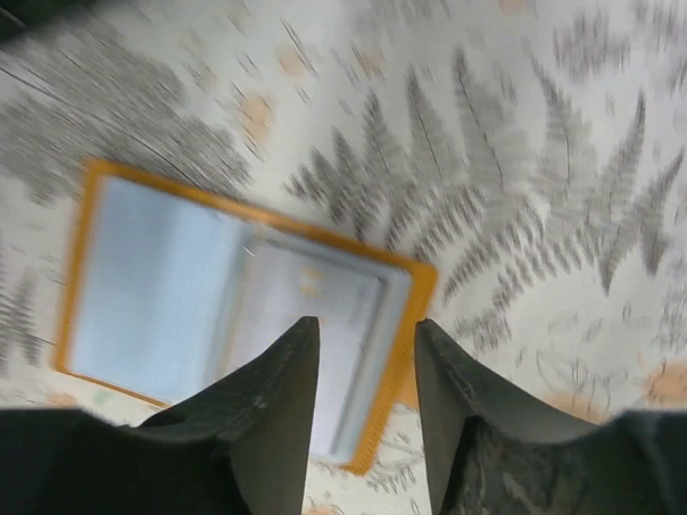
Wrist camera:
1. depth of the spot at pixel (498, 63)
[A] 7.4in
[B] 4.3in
[A] 7.4in
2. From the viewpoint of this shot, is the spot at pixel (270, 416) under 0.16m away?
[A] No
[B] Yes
[B] Yes
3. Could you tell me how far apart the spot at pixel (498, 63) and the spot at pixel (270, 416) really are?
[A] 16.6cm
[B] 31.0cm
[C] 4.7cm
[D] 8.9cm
[A] 16.6cm
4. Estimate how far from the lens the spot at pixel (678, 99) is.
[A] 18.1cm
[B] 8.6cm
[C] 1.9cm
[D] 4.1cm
[A] 18.1cm
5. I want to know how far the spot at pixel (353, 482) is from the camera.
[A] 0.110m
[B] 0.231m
[B] 0.231m
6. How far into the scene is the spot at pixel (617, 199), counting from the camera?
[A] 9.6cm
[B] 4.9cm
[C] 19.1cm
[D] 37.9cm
[C] 19.1cm
